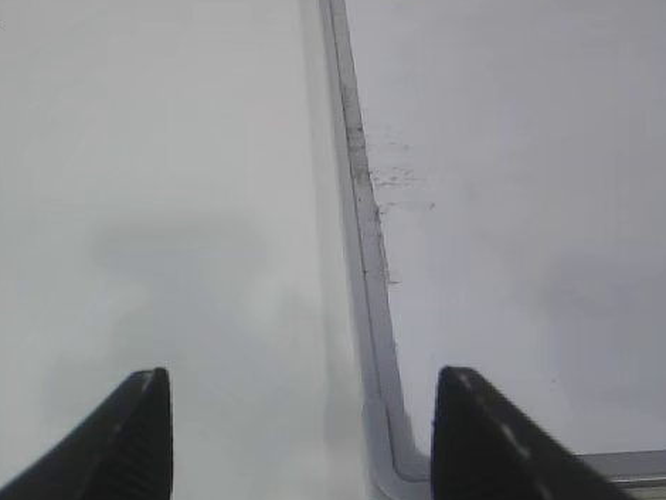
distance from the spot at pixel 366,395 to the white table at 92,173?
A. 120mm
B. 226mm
B
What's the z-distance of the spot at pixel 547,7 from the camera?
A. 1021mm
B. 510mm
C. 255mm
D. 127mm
B
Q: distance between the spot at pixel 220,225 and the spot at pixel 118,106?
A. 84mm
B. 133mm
B
